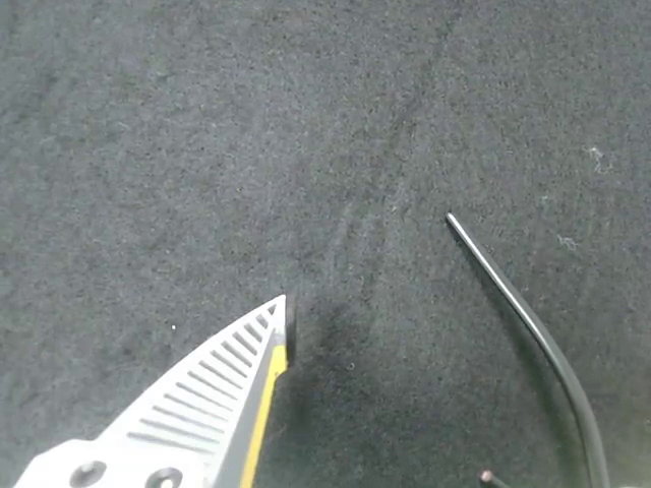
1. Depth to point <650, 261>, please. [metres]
Roughly 0.167 m
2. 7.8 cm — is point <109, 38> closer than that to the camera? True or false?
False
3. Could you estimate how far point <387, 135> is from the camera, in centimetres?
Roughly 17.3 cm
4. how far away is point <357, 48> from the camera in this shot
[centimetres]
Roughly 18.3 cm
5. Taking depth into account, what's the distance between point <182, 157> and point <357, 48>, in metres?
Roughly 0.081 m
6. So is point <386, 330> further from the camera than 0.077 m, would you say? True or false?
True
